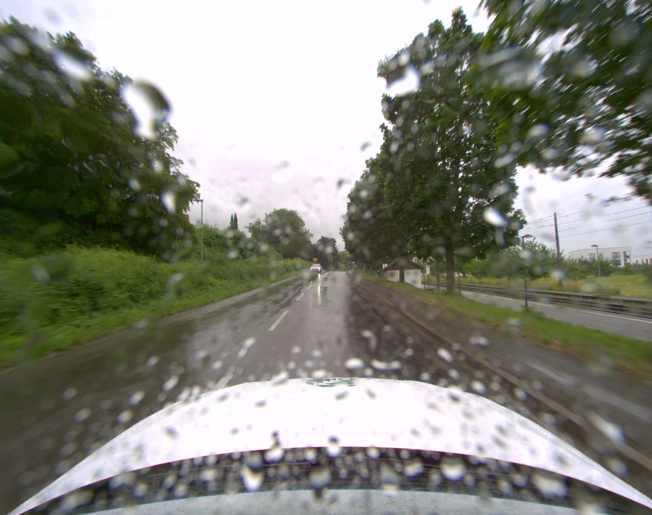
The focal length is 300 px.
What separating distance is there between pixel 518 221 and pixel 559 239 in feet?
90.5

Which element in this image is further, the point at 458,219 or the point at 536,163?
the point at 458,219

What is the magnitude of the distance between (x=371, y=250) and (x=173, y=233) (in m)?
16.3

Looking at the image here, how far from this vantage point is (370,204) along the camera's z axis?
21368 millimetres

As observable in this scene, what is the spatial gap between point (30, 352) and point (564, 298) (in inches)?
1400

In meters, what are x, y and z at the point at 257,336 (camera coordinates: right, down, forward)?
(-1.45, 1.64, 6.33)

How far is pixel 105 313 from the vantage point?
7.80 metres

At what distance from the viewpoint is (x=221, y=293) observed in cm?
1408

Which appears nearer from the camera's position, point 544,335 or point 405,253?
point 544,335

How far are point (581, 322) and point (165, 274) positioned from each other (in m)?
19.5

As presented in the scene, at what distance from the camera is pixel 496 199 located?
14139 mm

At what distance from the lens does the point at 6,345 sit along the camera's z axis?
4.92 m

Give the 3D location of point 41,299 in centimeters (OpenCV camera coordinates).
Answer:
(-599, 88, 632)

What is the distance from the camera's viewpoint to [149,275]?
10.6 metres

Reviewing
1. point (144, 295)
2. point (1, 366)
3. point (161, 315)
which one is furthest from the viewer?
point (144, 295)

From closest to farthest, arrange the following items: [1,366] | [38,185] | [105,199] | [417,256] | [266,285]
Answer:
[1,366]
[38,185]
[105,199]
[417,256]
[266,285]

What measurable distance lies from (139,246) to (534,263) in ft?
164

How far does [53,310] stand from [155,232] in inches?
783

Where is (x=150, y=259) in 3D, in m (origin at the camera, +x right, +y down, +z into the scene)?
(-6.88, 0.11, 11.81)

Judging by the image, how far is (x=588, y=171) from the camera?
19.5 ft

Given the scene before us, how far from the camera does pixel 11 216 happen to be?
14.3 meters

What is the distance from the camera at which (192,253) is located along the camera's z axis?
29.7m

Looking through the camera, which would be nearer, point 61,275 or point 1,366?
point 1,366
